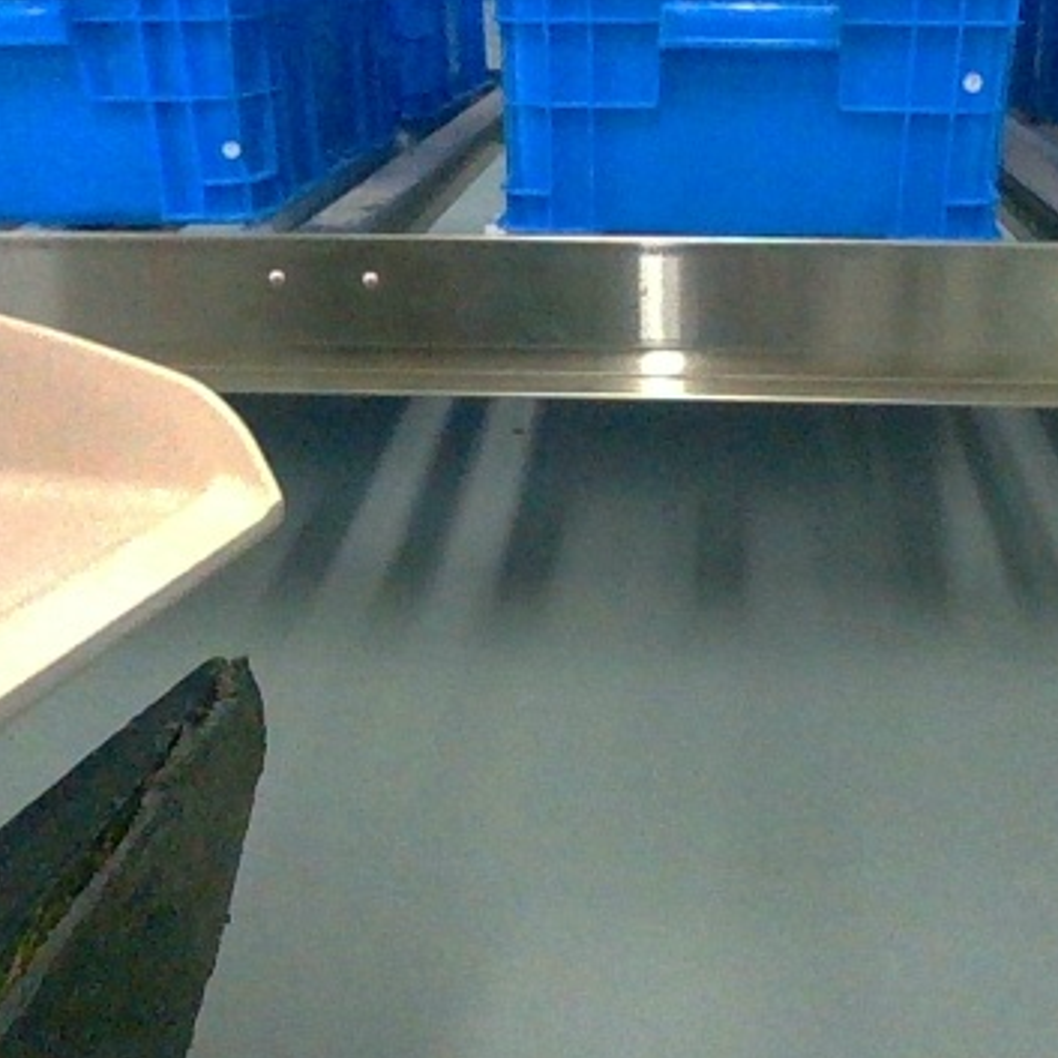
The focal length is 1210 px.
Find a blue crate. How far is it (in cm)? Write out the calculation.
Location: (747, 91)
Edges: (506, 87), (1006, 95)
Apparent span = sqrt((1006 - 506)^2 + (95 - 87)^2) = 500 px
Real span ≈ 30.2 cm
Distance from the camera = focal length * real span / apparent span = 1210 * 30.2 / 500 = 73.1 cm
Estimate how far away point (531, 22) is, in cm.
72.3
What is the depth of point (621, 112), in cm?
74.0
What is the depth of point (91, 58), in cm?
77.4
